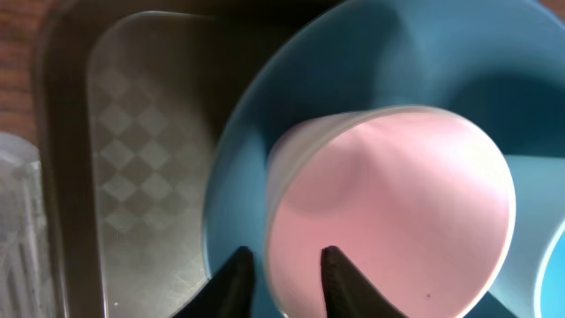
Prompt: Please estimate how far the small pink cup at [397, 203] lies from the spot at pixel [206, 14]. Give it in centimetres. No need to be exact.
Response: Approx. 13 cm.

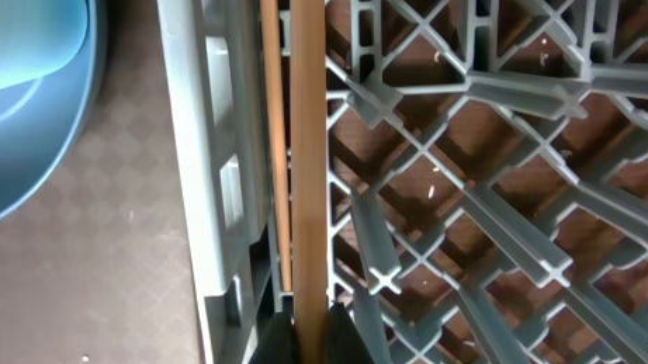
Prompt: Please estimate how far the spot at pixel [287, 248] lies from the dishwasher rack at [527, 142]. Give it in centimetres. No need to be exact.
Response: Approx. 12 cm.

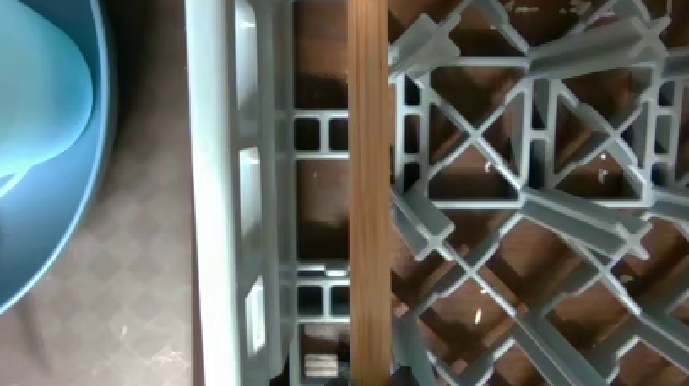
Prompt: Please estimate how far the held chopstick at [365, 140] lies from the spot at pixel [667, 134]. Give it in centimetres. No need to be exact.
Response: Approx. 18 cm.

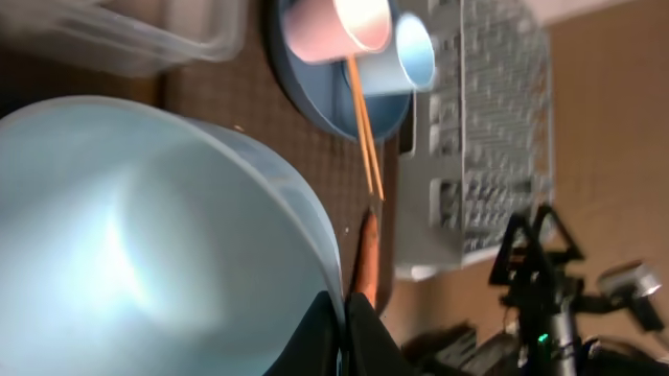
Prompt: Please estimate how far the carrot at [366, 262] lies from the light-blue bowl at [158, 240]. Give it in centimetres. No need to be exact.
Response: Approx. 29 cm.

